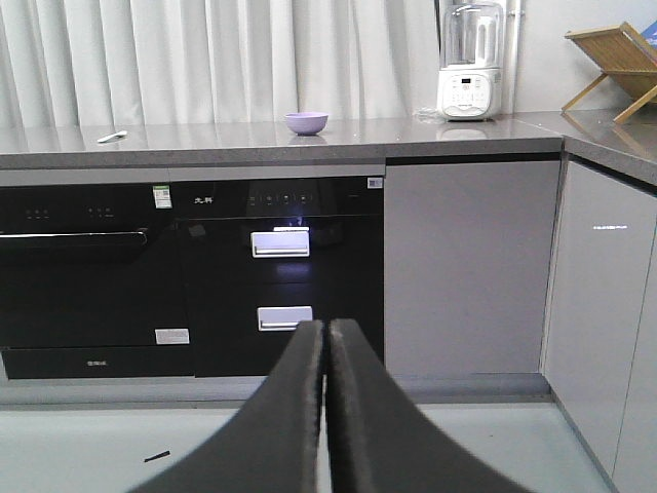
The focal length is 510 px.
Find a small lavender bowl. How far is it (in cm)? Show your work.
Location: (306, 123)
Endpoints: (286, 123), (325, 123)
Size in pixels = 325 - 286 = 39 px
Actual size ≈ 11.4 cm
Depth = focal length × actual size / size in pixels = 510 × 11.4 / 39 = 149.1 cm
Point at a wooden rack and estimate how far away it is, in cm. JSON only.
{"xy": [619, 50], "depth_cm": 150.4}
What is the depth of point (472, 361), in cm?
154.7
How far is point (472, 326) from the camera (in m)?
1.506
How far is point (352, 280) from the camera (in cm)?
147.4
